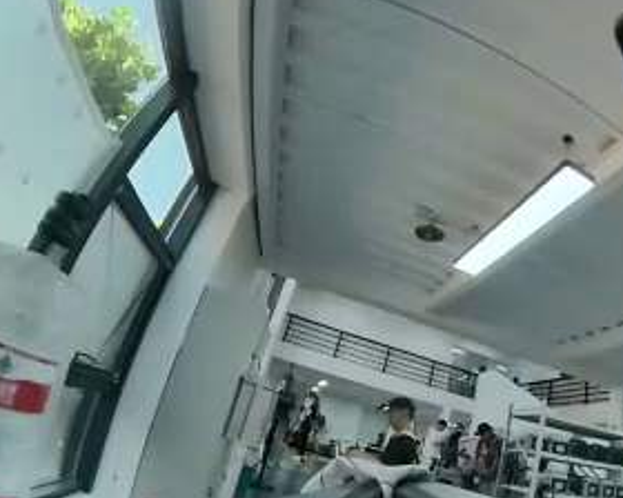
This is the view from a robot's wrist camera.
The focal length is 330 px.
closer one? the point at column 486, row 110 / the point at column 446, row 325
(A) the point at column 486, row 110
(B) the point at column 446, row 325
(A) the point at column 486, row 110
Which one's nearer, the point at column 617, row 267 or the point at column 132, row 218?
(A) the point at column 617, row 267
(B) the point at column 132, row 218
(B) the point at column 132, row 218
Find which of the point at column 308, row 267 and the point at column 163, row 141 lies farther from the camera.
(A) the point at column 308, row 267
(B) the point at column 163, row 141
(A) the point at column 308, row 267
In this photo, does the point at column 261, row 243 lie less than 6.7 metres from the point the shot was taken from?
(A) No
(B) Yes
(B) Yes
